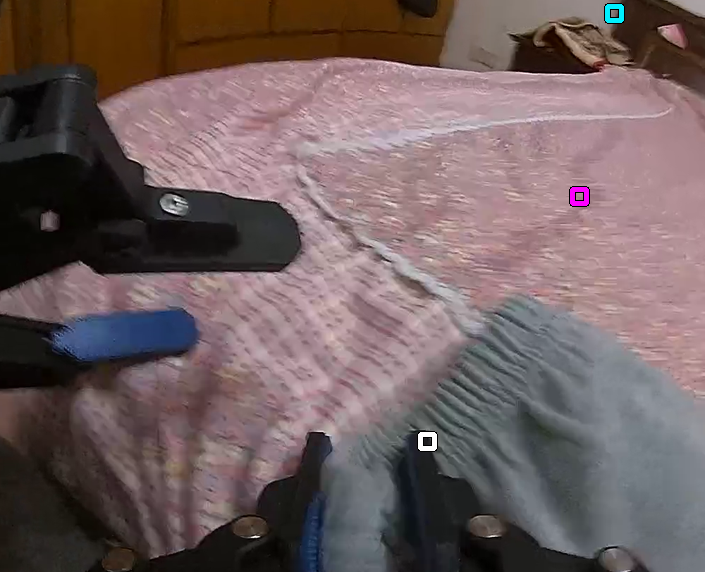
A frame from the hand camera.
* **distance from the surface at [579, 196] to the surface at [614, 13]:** 237.1 cm
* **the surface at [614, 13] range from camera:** 167.3 cm
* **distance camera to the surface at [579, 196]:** 26.5 cm
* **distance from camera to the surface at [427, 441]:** 10.1 cm
